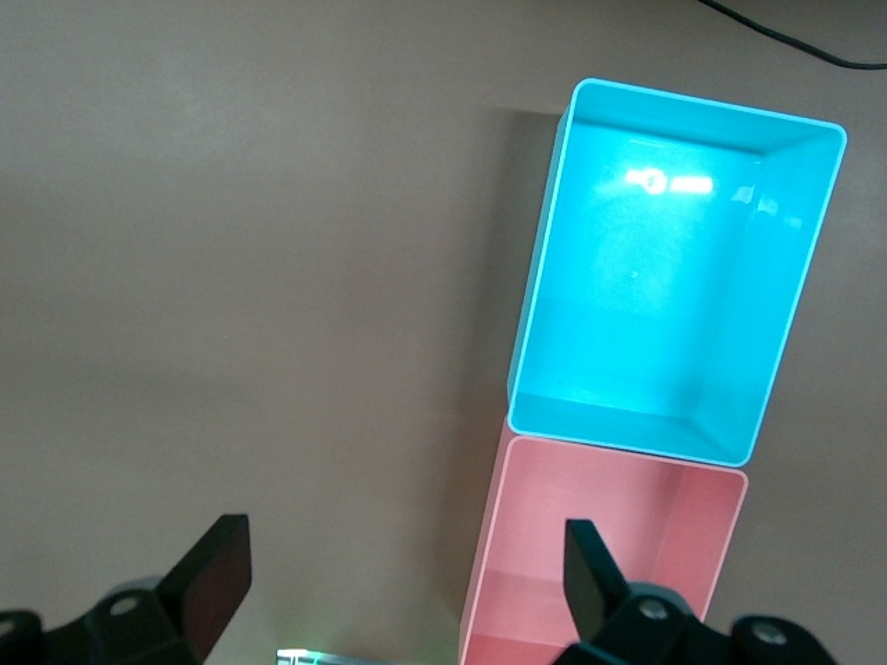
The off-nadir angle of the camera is 11°.
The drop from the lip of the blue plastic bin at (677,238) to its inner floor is 9.7 cm.
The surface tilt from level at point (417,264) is 0°.
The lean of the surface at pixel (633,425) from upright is 4°.
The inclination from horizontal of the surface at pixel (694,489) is 85°.
